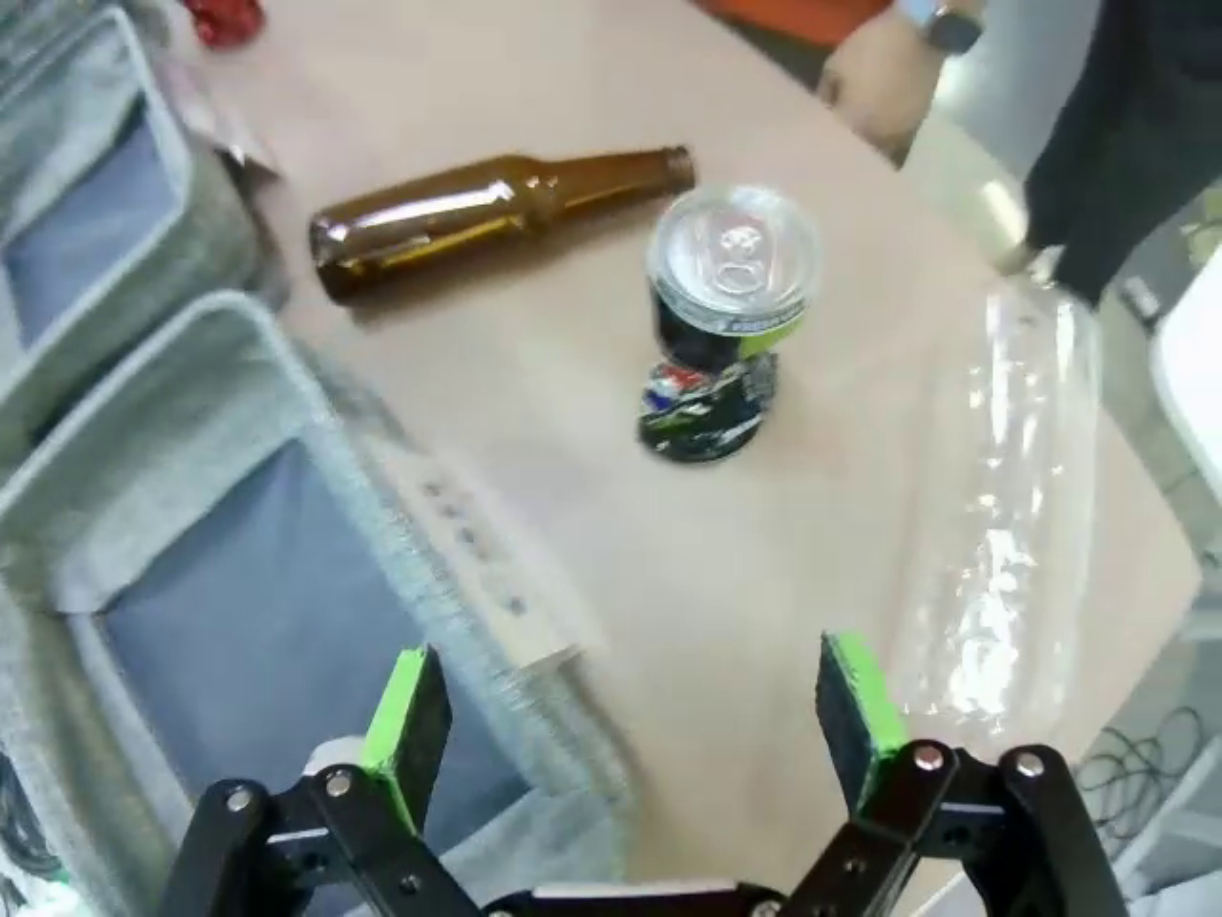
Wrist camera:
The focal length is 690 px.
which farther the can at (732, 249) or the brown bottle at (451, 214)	the brown bottle
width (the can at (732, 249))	5 centimetres
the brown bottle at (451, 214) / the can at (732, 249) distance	16 centimetres
